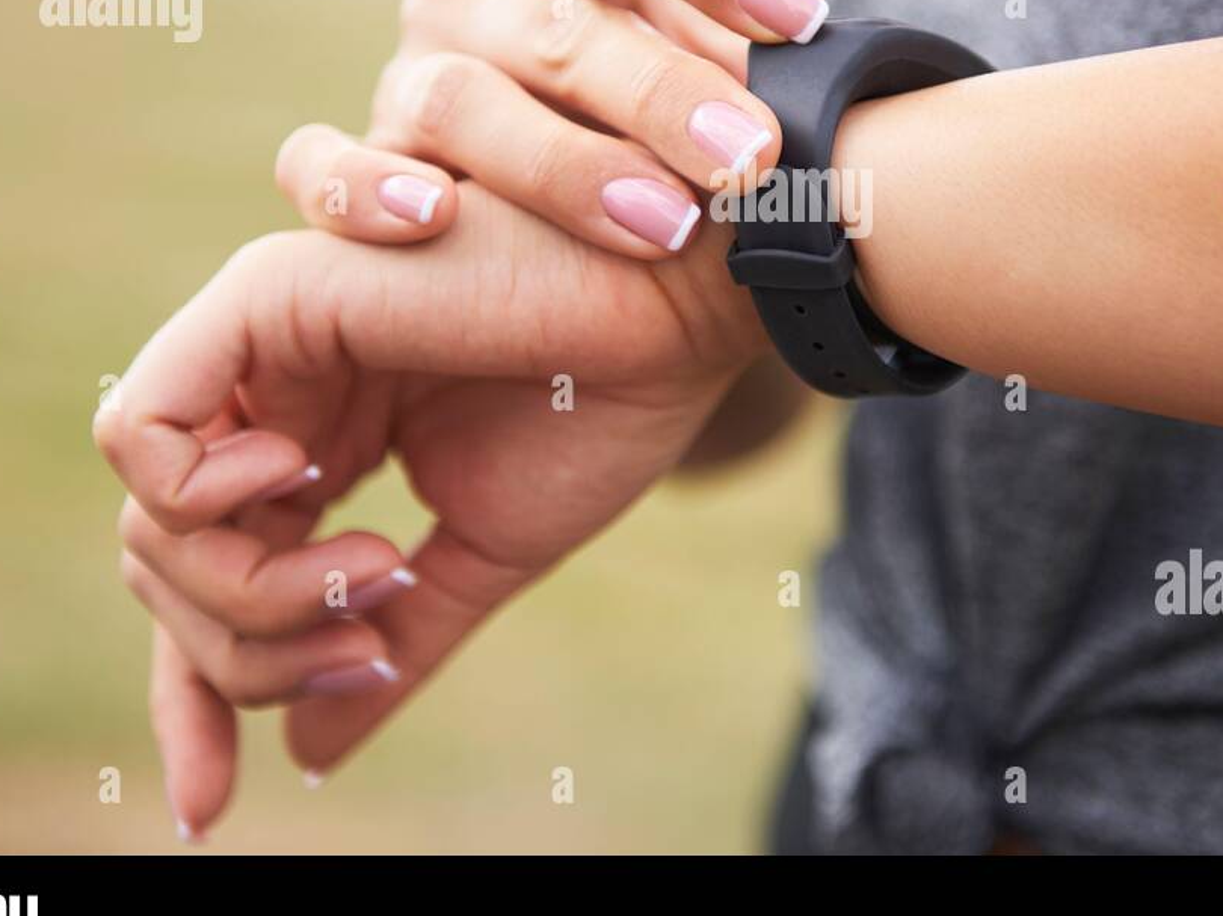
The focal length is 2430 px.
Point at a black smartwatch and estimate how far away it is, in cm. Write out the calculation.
Location: (811, 204)
Edges: (823, 393), (843, 23)
Size in pixels = √((843 - 823)² + (393 - 23)²) = 371 px
True size ≈ 6.2 cm
Distance from the camera = focal length · true size / size in pixels = 2430 · 6.2 / 371 = 40.6 cm
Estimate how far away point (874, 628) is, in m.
0.542
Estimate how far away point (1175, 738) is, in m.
0.483
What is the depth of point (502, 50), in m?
0.442
